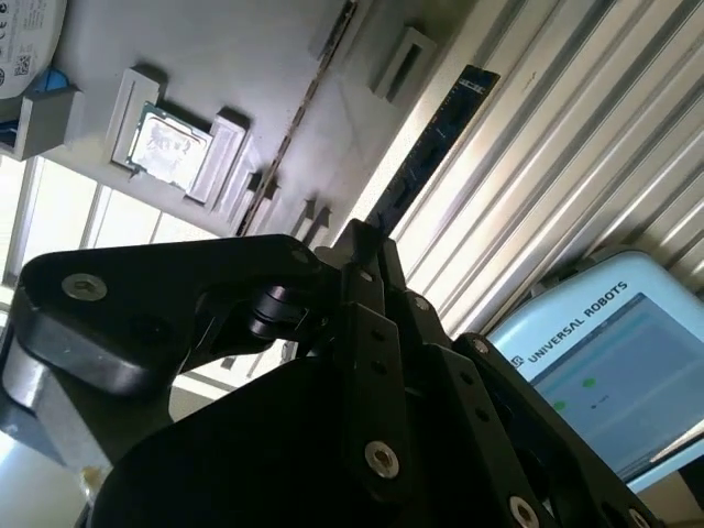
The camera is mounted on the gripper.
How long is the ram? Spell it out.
Six centimetres
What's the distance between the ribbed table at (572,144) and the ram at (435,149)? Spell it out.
Sixteen centimetres
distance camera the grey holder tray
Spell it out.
Twenty-three centimetres
